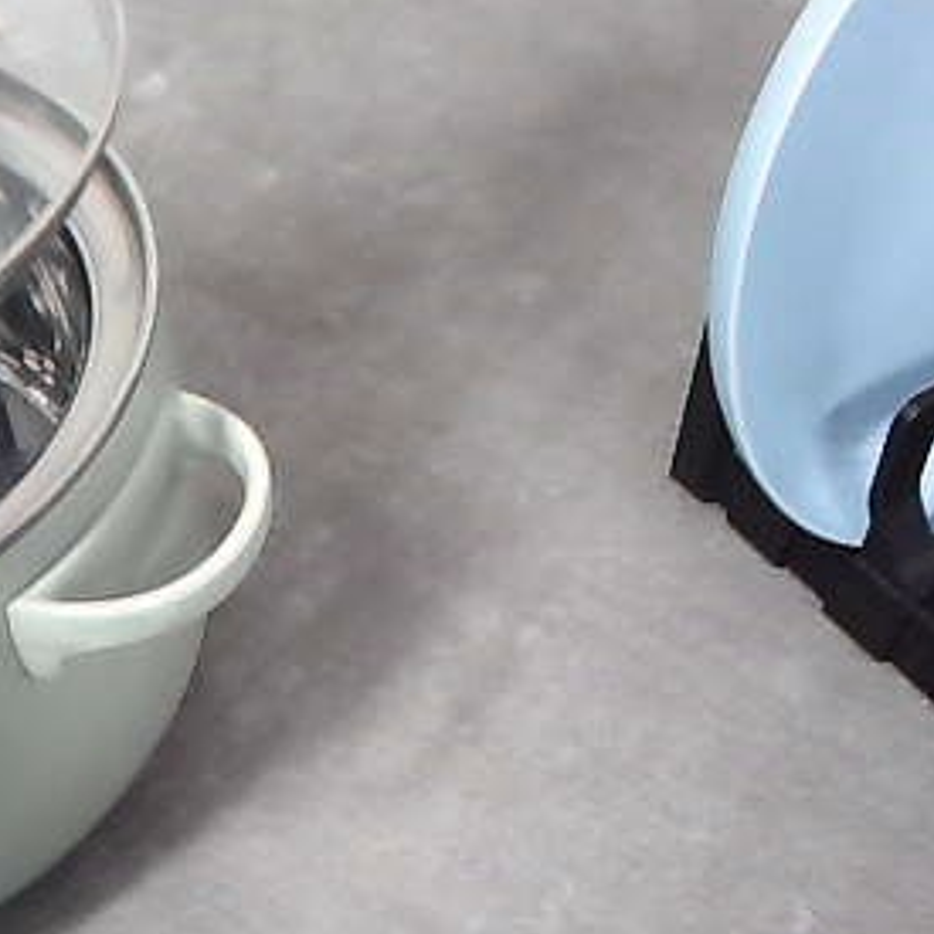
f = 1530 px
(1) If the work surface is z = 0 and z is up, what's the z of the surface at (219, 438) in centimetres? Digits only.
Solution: 11.8
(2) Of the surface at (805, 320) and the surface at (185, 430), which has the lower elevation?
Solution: surface at (805, 320)
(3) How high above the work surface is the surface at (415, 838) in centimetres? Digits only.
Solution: 0.0
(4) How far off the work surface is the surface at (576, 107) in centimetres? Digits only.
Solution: 0.0
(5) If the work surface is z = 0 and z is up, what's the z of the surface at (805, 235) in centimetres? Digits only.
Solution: 11.1
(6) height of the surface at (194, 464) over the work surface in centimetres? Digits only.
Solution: 10.9
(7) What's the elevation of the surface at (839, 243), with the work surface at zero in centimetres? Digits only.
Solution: 10.1
